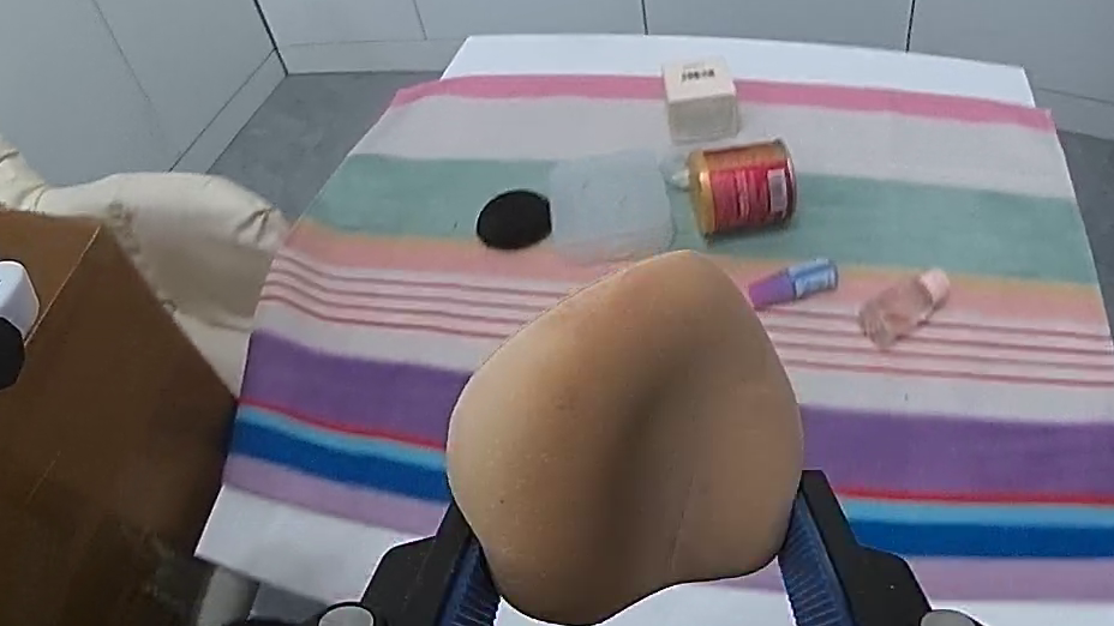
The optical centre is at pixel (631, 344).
(1) Could you estimate the x, y, z coordinates of the beige makeup sponge relative to the camera? I'd like them in cm, and the axes are x right, y up, z backward.
Solution: (-0.2, -1.7, -9.5)
